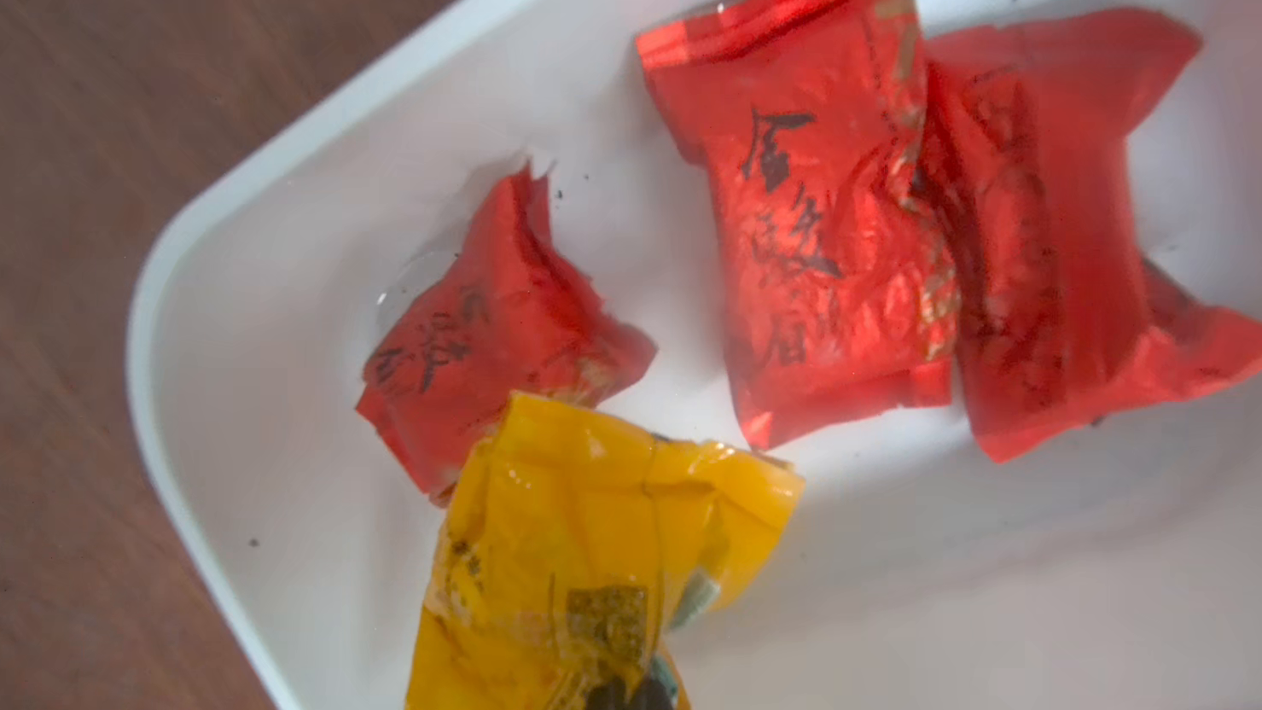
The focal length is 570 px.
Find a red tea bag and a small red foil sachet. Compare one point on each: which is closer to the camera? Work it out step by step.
Red tea bag: pixel (508, 327), depth ~ 13.6 cm
Small red foil sachet: pixel (1089, 337), depth ~ 10.9 cm
Comparison: 10.9 < 13.6
Closer to the camera: small red foil sachet
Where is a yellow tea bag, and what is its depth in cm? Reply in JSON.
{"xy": [543, 614], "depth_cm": 8.9}
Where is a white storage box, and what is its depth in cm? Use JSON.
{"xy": [1083, 629], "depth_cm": 13.9}
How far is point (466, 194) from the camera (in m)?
0.159
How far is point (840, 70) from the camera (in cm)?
11.2
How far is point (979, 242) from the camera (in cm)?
11.5
